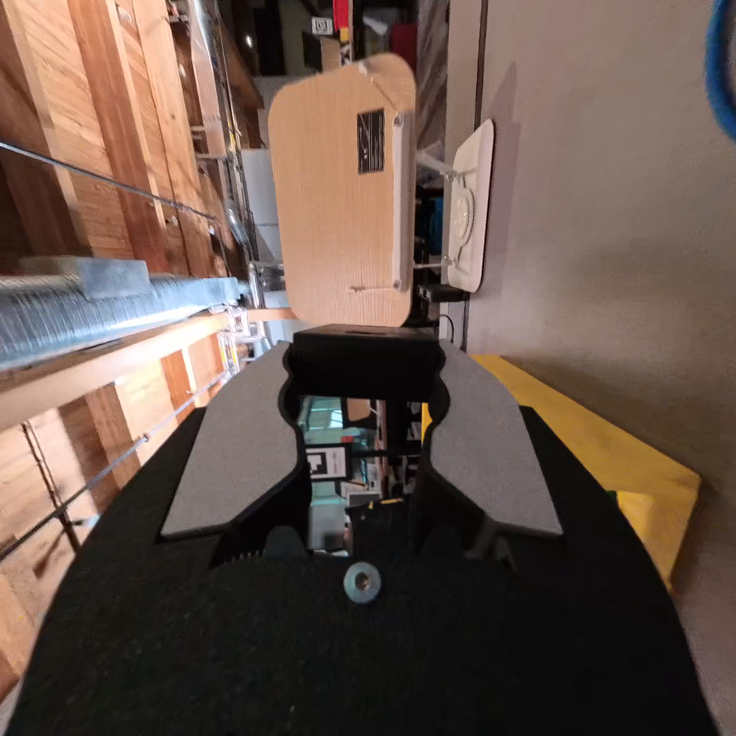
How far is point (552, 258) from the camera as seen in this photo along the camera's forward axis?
0.303 meters

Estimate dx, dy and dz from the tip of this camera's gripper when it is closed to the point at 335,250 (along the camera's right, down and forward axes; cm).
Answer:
(-4.9, -17.5, 34.3)

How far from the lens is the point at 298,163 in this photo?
467mm

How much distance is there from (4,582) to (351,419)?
2.537 metres

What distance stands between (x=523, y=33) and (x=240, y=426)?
0.492 metres

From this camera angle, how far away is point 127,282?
2.347 metres

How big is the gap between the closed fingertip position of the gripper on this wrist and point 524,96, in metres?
0.383

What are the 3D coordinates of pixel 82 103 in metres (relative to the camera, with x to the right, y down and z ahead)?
(-2.858, -2.651, 3.092)

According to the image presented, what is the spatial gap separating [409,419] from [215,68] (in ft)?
18.591

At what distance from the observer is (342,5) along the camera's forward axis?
2.154 m

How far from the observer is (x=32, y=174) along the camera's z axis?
2.371 meters

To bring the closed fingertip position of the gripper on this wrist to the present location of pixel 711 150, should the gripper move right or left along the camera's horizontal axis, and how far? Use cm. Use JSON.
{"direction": "right", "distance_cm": 18.7}

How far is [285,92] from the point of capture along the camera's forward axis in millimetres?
440

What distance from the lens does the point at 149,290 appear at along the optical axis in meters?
2.598

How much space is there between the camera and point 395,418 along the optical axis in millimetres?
2899

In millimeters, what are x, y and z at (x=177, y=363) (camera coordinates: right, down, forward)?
(-2554, -64, 4135)

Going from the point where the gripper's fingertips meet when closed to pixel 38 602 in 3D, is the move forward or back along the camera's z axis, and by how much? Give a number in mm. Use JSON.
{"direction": "forward", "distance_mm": 2040}

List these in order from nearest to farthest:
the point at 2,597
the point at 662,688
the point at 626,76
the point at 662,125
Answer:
the point at 662,688
the point at 662,125
the point at 626,76
the point at 2,597

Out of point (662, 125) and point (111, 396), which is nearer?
point (662, 125)

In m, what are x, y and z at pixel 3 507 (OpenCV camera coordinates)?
(-2.624, 1.006, 2.224)

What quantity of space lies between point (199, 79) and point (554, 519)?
6450 mm

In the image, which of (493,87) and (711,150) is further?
(493,87)

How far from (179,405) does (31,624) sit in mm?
2553

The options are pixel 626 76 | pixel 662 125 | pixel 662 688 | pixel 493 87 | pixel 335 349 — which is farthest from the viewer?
pixel 493 87

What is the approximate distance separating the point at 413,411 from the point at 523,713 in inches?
144.24

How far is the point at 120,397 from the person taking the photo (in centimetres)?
299.6

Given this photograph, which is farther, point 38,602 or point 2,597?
point 38,602
